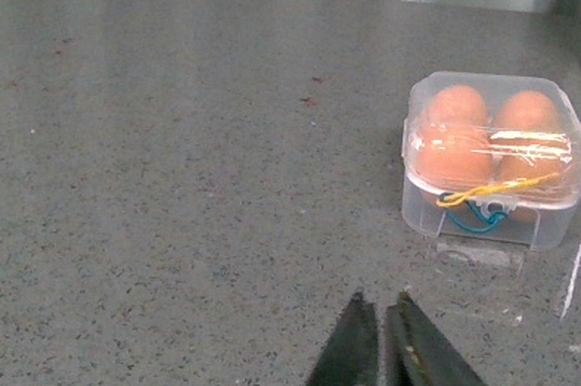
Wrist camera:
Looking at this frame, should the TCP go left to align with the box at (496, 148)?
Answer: nope
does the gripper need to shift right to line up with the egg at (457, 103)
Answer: yep
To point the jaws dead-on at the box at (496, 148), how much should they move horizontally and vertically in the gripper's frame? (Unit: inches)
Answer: Move 3.4 in right and 2.8 in down.
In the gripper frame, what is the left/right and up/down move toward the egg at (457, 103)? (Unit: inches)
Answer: Move the gripper 2.9 in right and 2.4 in down.
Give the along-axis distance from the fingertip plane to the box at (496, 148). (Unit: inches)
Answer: 8.3 in in the pointing direction.
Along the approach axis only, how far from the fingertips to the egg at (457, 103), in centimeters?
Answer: I'd say 25.1 cm.
